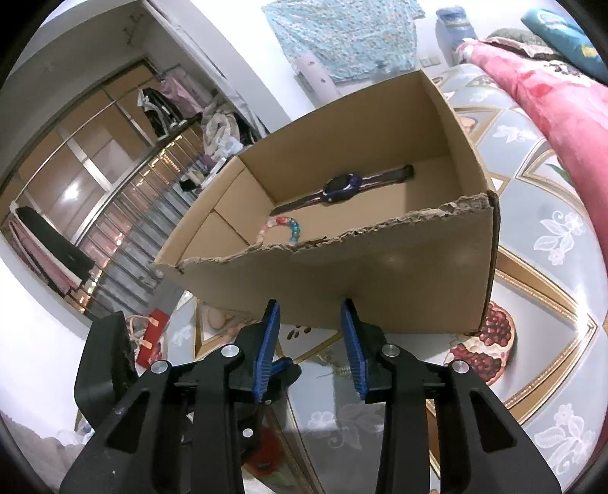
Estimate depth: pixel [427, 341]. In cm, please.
13.9 cm
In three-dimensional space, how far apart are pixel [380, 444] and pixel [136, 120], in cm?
319.2 cm
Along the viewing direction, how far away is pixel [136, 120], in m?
1.866 m
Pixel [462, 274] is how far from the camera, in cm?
7.9 cm
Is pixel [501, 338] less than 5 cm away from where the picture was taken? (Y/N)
N
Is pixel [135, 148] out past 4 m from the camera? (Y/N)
N
